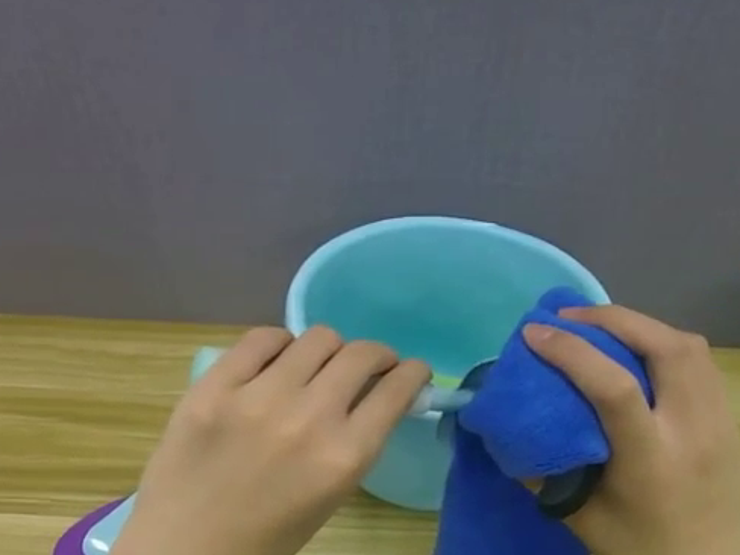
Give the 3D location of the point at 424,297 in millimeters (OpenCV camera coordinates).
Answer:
(44, 18, 547)

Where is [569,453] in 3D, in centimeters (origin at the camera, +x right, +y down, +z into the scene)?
(7.6, 7.3, 25.0)

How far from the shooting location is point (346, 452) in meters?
0.233

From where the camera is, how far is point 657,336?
270 mm

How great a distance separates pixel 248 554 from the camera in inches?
9.06

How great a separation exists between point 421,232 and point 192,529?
1.117ft

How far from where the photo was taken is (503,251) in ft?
1.662

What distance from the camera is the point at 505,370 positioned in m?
0.277

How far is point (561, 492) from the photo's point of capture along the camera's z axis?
266mm

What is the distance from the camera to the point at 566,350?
267mm

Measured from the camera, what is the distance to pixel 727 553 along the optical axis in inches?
10.53

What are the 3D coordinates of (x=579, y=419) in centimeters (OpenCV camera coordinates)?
(8.1, 6.0, 25.5)

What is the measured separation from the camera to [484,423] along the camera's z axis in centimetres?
27.7
